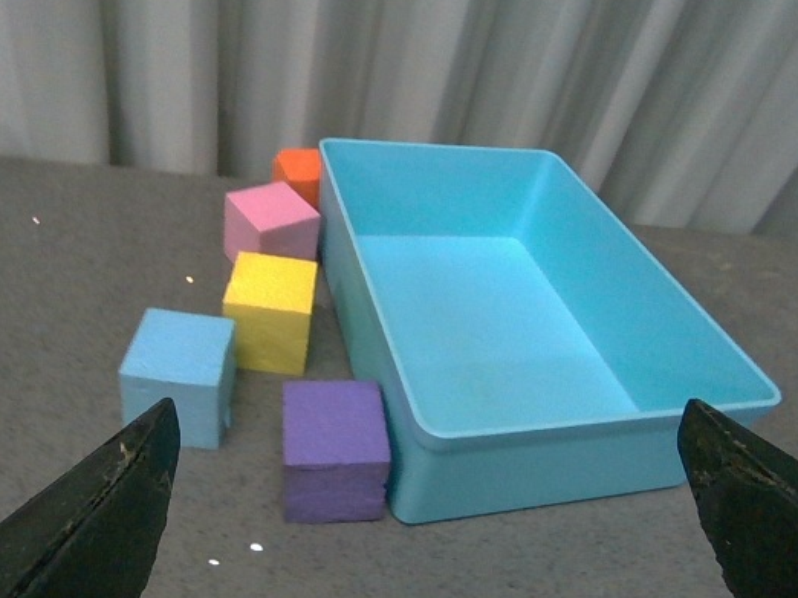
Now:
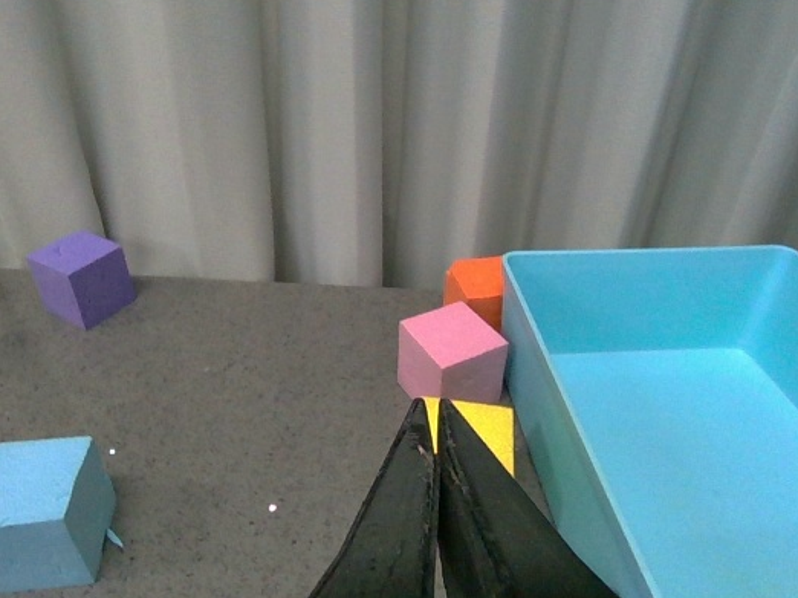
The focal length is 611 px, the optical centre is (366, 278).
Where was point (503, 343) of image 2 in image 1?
[316, 215]
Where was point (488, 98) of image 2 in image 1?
[316, 0]
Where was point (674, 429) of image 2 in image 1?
[454, 293]
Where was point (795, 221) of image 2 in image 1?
[569, 140]
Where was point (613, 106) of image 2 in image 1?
[426, 21]
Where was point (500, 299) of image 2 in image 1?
[318, 182]
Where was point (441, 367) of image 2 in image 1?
[259, 231]
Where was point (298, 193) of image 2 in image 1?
[134, 78]
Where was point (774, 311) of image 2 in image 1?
[539, 205]
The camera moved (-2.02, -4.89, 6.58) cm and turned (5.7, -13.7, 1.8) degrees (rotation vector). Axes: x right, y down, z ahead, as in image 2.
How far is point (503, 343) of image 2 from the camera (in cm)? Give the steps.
In image 1: (316, 215)
Lens distortion: small
Without the rotation = (316, 215) rotated by (-5.7, 13.7, -1.8) degrees = (462, 275)
Parallax in y = 275 − 343 = -68 px
Pixels from centre = 275 − 278 = -3 px
Depth = (focal length × move down − pixels from centre × move ahead) / parallax = (611 × (-4.89) − (-3) × 6.58) / (-68) = (-2987.79 − (-19.74)) / (-68) = -2968.05 / (-68) = 43.6 cm
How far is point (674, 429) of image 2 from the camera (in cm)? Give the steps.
In image 1: (454, 293)
Lens distortion: small
Without the rotation = (454, 293) rotated by (-5.7, 13.7, -1.8) degrees = (614, 352)
Parallax in y = 352 − 429 = -77 px
Pixels from centre = 352 − 278 = 74 px
Depth = (focal length × move down − pixels from centre × move ahead) / parallax = (611 × (-4.89) − 74 × 6.58) / (-77) = (-2987.79 − 486.92) / (-77) = -3474.71 / (-77) = 45.1 cm
